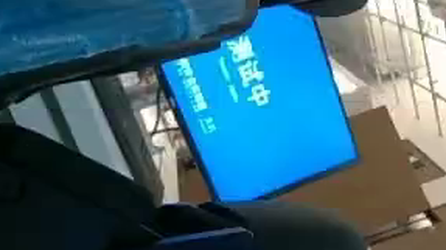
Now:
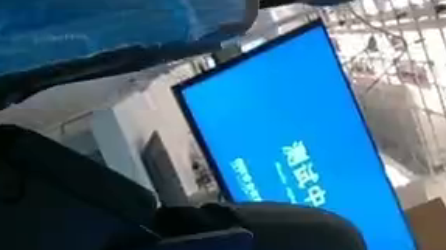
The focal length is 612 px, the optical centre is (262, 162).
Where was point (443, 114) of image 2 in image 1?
[396, 22]
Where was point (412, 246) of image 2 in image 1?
[353, 152]
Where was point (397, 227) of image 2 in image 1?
[341, 136]
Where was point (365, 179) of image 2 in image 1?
[312, 82]
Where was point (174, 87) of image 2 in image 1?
out of view
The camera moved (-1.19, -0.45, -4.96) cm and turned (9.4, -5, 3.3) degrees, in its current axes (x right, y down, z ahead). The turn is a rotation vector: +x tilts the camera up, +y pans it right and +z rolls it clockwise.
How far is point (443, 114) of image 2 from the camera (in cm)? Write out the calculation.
Same point in image 1: (396, 22)
Lens distortion: small
With the camera's turn undone = (396, 22) rotated by (-9.4, 5, -3.3) degrees = (444, 114)
Shift in x = 444 - 443 = 1 px, too small to triangulate
Estimated depth ~ 588.0 cm
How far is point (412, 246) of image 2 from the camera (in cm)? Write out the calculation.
Same point in image 1: (353, 152)
Lens distortion: small
With the camera's turn undone = (353, 152) rotated by (-9.4, 5, -3.3) degrees = (412, 247)
Shift in y = 247 - 246 = 1 px, too small to triangulate
Estimated depth ~ 140.6 cm
